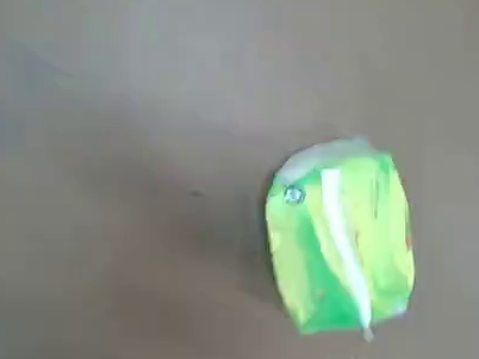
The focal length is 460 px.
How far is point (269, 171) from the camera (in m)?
0.380
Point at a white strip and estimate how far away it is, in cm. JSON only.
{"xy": [329, 175], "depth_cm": 33.5}
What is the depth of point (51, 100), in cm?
34.2
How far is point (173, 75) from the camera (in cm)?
35.1
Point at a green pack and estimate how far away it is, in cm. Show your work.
Pixel: (337, 210)
Opposite edges: (330, 142), (348, 328)
Span in pixels = √((348 − 330)² + (328 − 142)²) = 187 px
Actual span ≈ 14.7 cm
Depth = focal length × actual span / span in pixels = 460 × 14.7 / 187 = 36.2 cm
